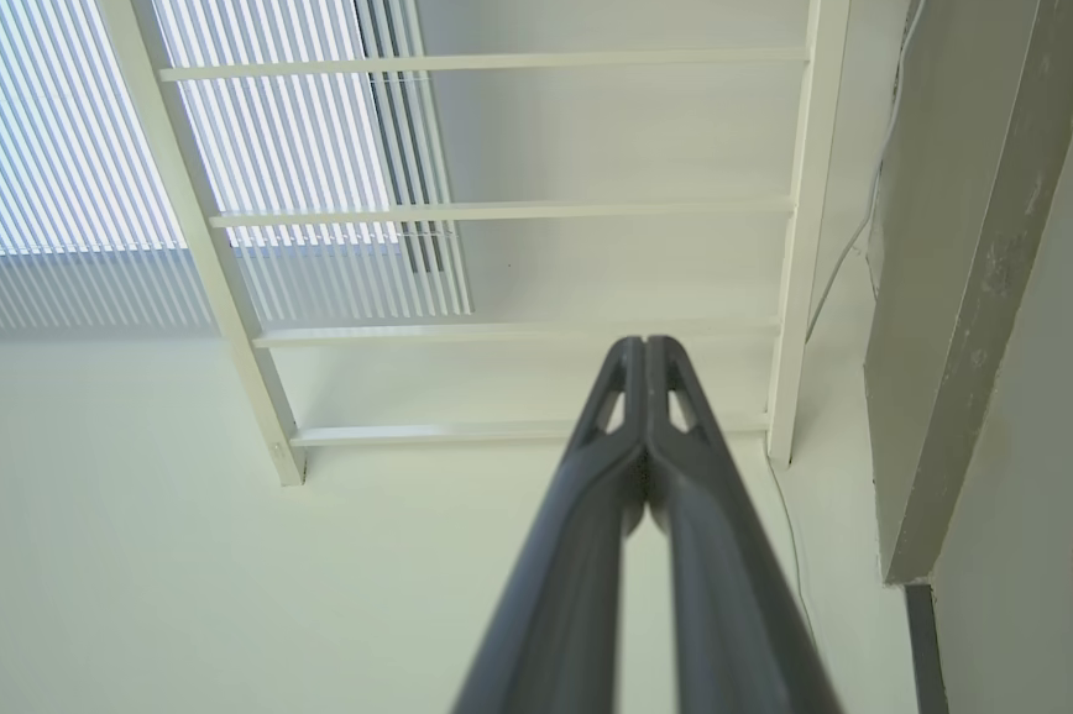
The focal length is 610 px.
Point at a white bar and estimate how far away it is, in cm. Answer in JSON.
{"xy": [679, 56], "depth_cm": 78.1}
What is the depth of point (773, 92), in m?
1.048
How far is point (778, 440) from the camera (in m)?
1.060
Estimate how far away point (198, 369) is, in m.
1.165
